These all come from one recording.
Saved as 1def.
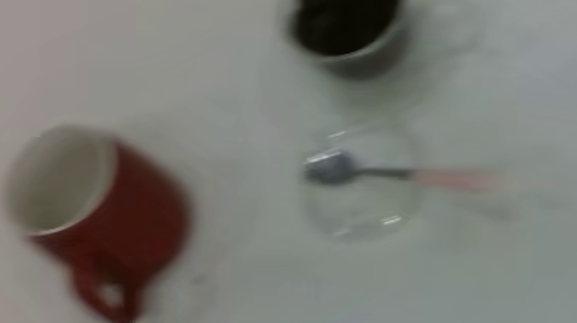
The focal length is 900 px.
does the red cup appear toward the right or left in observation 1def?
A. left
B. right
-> A.
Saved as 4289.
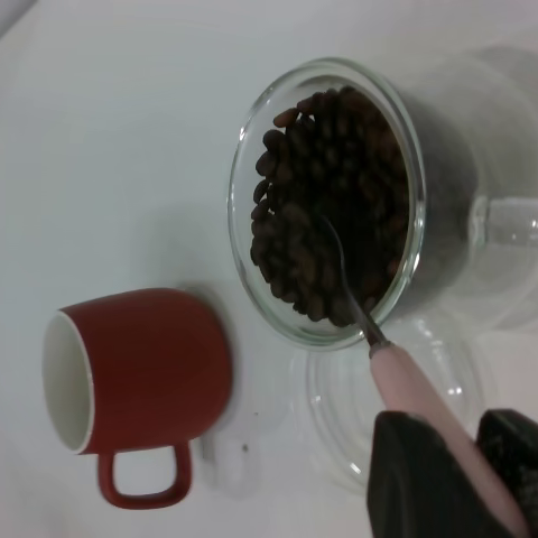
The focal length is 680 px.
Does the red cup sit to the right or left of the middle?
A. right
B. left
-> B.
